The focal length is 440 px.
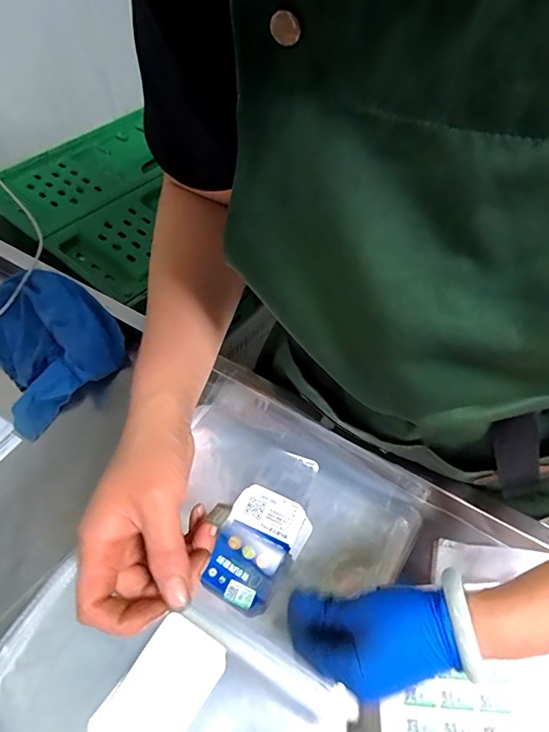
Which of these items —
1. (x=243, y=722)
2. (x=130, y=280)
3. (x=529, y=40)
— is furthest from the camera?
(x=130, y=280)

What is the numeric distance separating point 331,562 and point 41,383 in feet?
1.179

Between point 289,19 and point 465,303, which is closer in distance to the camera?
point 289,19

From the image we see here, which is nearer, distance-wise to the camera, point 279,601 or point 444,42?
point 444,42

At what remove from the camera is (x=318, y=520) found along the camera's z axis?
17.17 inches

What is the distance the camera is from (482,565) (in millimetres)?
421

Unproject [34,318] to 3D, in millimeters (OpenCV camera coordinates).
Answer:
(-270, -52, 496)

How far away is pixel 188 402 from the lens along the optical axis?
32.0 centimetres

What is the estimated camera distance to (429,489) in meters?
0.452

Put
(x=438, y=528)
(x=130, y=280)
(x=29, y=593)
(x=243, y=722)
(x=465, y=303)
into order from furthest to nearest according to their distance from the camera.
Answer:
1. (x=130, y=280)
2. (x=438, y=528)
3. (x=29, y=593)
4. (x=243, y=722)
5. (x=465, y=303)

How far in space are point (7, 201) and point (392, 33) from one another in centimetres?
72.3

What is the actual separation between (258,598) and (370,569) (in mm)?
114

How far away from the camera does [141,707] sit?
33.8 centimetres

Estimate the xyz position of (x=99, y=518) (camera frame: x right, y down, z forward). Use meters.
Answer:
(-0.101, 0.089, 0.251)

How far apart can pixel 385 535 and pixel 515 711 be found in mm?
162

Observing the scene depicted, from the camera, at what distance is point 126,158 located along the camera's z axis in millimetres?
781

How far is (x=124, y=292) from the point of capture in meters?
0.607

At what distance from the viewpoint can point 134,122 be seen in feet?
2.777

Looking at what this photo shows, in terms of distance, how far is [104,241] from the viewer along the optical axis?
0.656m

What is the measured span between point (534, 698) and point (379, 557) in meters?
0.154

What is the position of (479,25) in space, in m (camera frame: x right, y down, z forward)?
(0.065, -0.107, 0.141)

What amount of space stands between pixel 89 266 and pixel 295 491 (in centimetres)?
43.5

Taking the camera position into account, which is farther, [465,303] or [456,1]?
[465,303]
